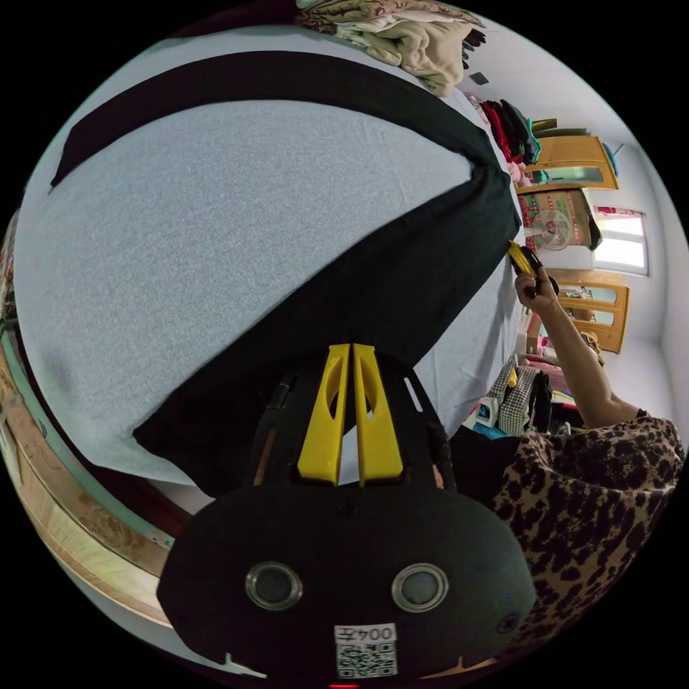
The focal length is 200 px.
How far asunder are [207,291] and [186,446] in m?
0.174

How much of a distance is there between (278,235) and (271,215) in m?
0.026

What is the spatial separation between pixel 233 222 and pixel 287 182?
8.4 centimetres

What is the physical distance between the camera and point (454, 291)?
1.262 ft

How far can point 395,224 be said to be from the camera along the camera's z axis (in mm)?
280

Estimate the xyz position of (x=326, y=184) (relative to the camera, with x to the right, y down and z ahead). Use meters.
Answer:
(-0.029, -0.217, 0.211)

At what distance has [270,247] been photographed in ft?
0.641

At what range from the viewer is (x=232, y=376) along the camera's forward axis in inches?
7.71

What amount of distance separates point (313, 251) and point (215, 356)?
162mm

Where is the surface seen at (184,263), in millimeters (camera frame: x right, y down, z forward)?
(-163, -88, 151)

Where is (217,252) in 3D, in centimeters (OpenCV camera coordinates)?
(-13.3, -10.0, 16.7)

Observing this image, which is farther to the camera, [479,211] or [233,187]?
[479,211]

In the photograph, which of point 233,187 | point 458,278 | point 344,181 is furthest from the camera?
point 458,278

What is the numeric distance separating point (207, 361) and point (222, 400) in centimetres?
4.5

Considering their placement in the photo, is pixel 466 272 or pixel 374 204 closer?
pixel 374 204

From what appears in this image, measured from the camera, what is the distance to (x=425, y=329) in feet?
1.147

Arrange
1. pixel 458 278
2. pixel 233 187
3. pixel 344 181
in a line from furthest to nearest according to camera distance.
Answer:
pixel 458 278 → pixel 344 181 → pixel 233 187

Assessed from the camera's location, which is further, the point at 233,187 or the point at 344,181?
the point at 344,181

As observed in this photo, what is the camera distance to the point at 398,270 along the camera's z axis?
11.58 inches

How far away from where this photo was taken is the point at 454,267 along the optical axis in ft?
1.235

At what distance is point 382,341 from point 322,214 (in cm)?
19.3

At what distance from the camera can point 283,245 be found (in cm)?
20.2

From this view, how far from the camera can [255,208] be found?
0.577 feet
